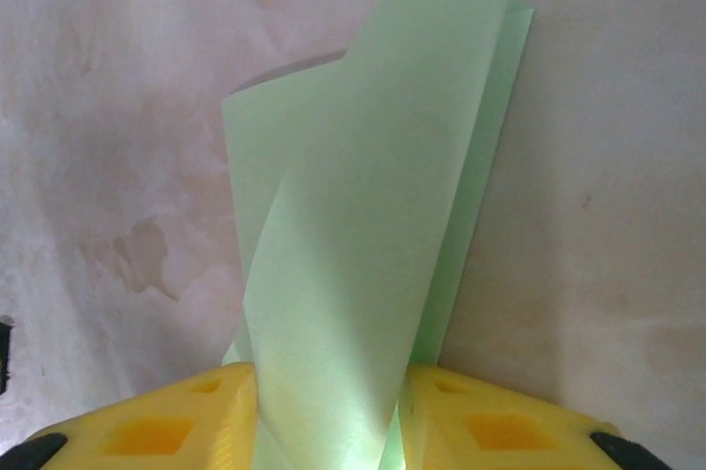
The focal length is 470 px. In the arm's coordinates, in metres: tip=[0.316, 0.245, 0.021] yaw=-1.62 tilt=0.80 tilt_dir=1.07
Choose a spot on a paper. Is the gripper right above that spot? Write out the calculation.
Paper: pixel (355, 151)
Where the gripper would land: (330, 386)
Error right in the image ≈ 0.005 m
Error up in the image ≈ 0.047 m
Image right, in the arm's axes = (cos(yaw), sin(yaw)) = (cos(-1.62), sin(-1.62)) = (-0.049, -0.999)
Image up, in the arm's axes = (-sin(yaw), cos(yaw)) = (0.999, -0.049)
Move = error right × image right + error up × image up = 0.005 × (-0.049, -0.999) + 0.047 × (0.999, -0.049) = (0.047, -0.007) m
Target = tip + move = (0.316, 0.245) + (0.047, -0.007) = (0.363, 0.238) m
Distance to move = √(0.047² + (-0.007)²) = 0.048 m
Lined up (within 0.02 m)? 0.048 ≥ 0.02, so no
